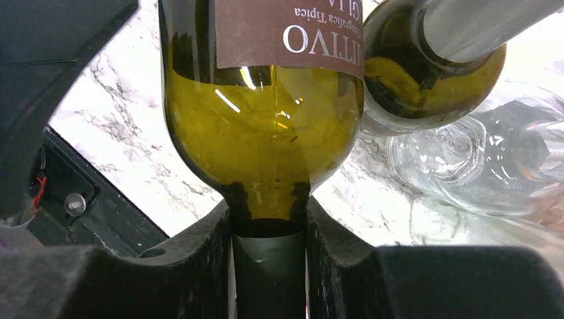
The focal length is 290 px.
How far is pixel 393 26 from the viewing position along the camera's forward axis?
5.14 inches

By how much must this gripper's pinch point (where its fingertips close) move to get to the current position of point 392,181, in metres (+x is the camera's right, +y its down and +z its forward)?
(0.130, 0.004, 0.182)

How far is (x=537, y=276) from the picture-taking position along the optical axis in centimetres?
3.2

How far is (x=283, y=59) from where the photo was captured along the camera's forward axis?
0.264ft

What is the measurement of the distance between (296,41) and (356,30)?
1.30 inches

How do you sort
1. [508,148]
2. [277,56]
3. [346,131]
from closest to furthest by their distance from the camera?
[277,56] < [346,131] < [508,148]

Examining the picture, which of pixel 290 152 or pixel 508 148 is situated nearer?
pixel 290 152

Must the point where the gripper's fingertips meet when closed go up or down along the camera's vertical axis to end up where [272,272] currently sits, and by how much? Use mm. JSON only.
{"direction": "down", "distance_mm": 22}

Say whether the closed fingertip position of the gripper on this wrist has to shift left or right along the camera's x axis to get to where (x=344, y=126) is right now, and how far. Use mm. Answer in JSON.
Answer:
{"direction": "right", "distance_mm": 26}

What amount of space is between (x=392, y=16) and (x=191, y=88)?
0.102 m

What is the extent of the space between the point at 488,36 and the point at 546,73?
312 mm

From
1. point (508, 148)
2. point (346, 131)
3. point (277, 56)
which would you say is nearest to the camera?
point (277, 56)

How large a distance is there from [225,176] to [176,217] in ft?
0.980

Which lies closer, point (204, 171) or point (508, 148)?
point (204, 171)

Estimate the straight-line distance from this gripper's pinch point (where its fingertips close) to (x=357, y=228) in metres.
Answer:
0.217

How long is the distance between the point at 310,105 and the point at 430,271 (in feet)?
0.207

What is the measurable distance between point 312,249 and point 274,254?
0.054 feet

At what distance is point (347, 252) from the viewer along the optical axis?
0.241 ft

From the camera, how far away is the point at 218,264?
9.3cm

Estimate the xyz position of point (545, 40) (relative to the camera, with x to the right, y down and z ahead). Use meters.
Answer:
(0.282, -0.129, 0.307)

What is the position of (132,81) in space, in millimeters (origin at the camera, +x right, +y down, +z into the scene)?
(-191, -101, 362)

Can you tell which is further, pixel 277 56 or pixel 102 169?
pixel 102 169

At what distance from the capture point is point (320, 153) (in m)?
0.095

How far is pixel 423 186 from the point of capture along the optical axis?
327 millimetres

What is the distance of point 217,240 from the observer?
91 mm

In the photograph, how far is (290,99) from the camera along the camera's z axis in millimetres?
84

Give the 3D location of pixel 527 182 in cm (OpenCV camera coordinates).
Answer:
(26.9, 2.3, 31.5)
